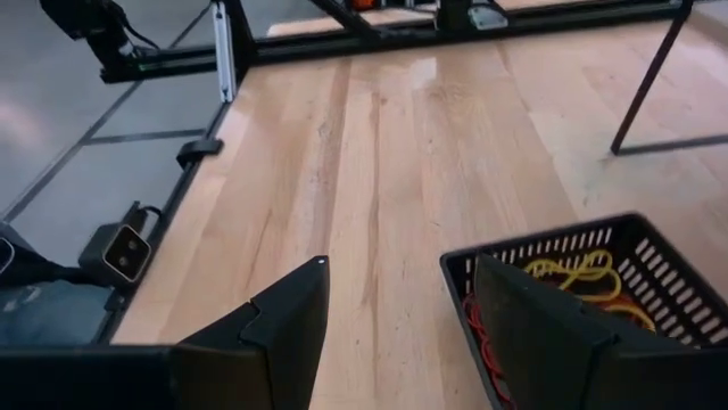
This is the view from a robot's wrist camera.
Operator: For the black basket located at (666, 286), what's the left/right correction for the gripper?
A: 19.5 centimeters to the left
B: 19.5 centimeters to the right
Robot: B: 19.5 centimeters to the right
Operator: How far forward, along the gripper's axis, is the black basket from the tips of the jaws?
A: 6.8 centimeters
B: 11.9 centimeters
Robot: B: 11.9 centimeters
